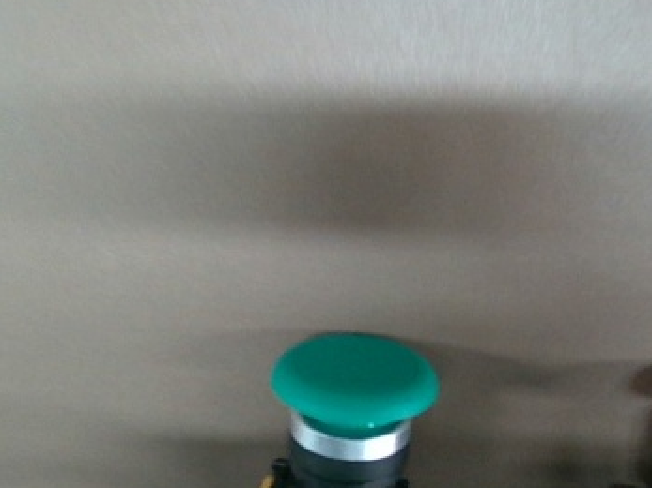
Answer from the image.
- What depth would a depth sensor at the camera report for pixel [14, 368] in centimeters?
- That's 21 cm.
- At what distance from the camera does pixel [68, 396] appear in centimeters?
- Roughly 21 cm.
- Report the depth value at pixel [376, 402]. Measure in centimeters.
- Pixel [376, 402] sits about 16 cm away.
- Determine whether pixel [38, 376] or pixel [337, 468] is closer to the camera.
- Pixel [337, 468].
- please estimate depth for pixel [472, 207]
Measure in centimeters.
- 18 cm or so.
- Distance, pixel [337, 468] to pixel [376, 402] in centimeters?
- I'd say 2 cm.
